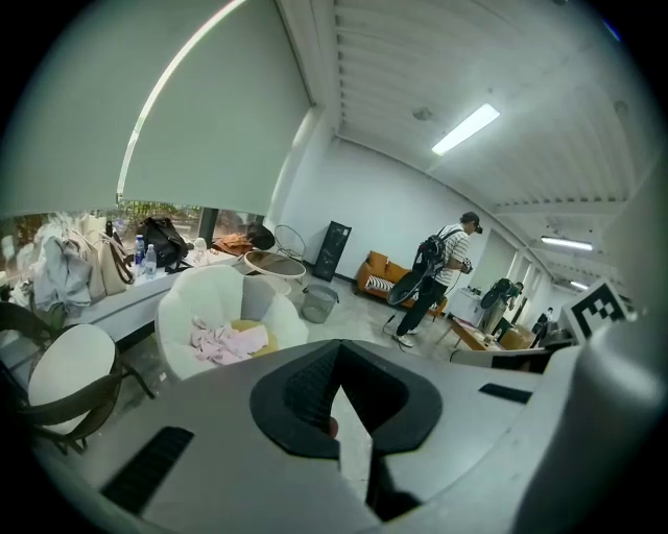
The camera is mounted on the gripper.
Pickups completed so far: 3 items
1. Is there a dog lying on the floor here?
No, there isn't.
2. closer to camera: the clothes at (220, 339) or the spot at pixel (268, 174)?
the clothes at (220, 339)
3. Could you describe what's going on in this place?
This is a bright room with white walls, a ribbed white ceiling and large pale blinds over the windows. Chairs and a sill piled with bags and clothing are on the left, while a person in a striped top and a cap stands near an orange sofa. The dark jaws of a gripper fill the lower middle of the view.
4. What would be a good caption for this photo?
A gripper's fisheye view of a bright room with cluttered windowsills, assorted seats and people in the background.
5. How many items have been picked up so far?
So far, 3 items have been picked up.
